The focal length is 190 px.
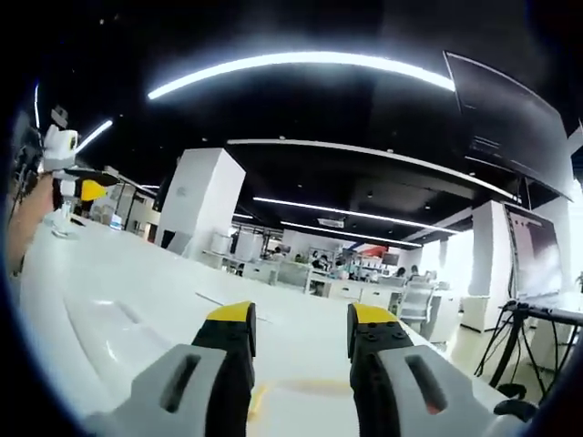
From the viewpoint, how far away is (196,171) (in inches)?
119.06

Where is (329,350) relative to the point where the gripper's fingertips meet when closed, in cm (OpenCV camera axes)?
(4.6, 22.1, 21.1)

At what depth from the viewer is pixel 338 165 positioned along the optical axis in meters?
3.274

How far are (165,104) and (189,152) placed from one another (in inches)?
46.99

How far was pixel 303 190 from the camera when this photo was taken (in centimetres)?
446.1

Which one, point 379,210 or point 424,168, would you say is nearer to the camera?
point 424,168

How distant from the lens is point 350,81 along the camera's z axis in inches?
69.31

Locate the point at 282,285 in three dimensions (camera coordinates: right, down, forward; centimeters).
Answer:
(-24.1, 80.7, 231.6)

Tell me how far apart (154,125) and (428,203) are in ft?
20.301

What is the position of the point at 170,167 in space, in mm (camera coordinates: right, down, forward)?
(-2955, -1218, 3479)

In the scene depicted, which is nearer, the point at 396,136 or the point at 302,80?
the point at 302,80

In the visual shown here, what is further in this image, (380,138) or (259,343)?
(380,138)

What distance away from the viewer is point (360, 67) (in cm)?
153.6

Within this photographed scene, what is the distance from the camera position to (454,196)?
3.203 m

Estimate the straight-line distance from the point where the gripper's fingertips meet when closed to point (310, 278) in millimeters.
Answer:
2220

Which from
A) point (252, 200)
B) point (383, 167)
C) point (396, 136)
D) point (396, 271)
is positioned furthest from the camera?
point (252, 200)

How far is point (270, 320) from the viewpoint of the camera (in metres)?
0.471

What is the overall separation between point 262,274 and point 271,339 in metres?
2.153

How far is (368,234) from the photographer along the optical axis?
191.67 inches

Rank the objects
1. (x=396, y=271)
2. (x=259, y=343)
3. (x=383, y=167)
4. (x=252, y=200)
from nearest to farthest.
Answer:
(x=259, y=343), (x=383, y=167), (x=396, y=271), (x=252, y=200)

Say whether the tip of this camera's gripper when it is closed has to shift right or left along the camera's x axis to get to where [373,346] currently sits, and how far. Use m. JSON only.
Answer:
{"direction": "right", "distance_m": 0.018}

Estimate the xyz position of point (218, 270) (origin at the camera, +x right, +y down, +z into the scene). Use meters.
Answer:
(-0.526, 0.313, 1.100)

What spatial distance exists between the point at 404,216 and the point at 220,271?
15.709 ft

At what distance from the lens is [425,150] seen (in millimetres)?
2468

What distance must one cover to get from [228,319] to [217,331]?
0.039ft

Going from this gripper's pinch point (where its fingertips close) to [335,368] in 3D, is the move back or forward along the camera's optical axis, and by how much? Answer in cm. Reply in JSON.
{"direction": "forward", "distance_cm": 13.6}

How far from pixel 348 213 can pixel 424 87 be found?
3.676m
